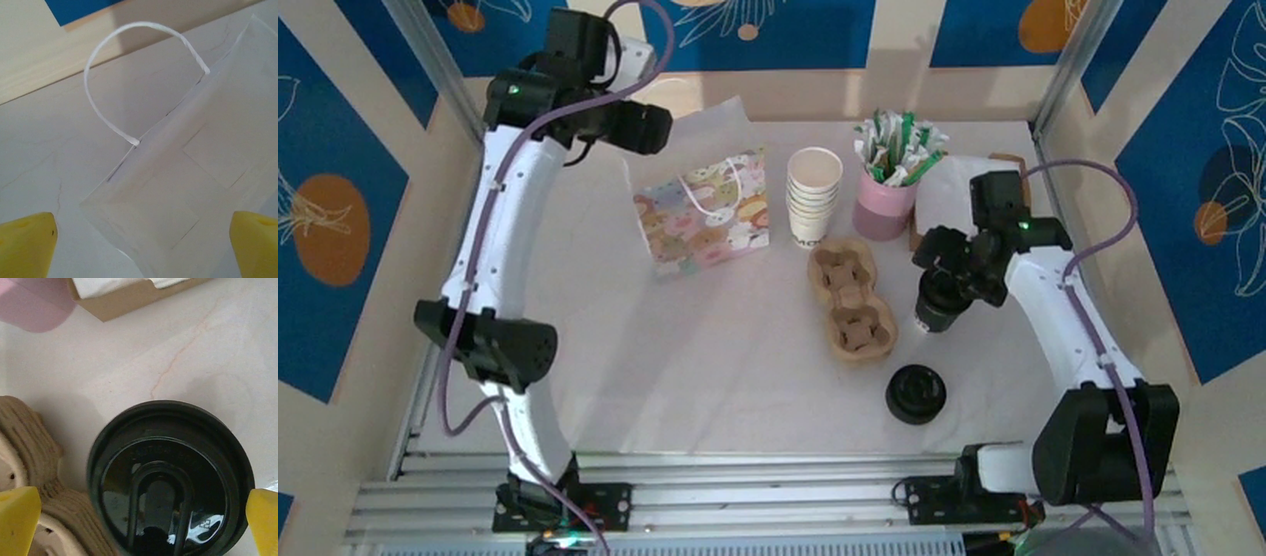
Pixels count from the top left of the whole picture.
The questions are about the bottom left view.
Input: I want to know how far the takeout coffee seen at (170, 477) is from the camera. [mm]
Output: 103 millimetres
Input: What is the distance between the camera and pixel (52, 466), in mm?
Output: 208 millimetres
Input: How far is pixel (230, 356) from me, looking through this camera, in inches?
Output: 8.0 inches
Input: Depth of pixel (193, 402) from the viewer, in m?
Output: 0.217 metres
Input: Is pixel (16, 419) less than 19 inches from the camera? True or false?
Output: true
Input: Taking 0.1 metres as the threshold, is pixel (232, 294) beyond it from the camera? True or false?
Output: true
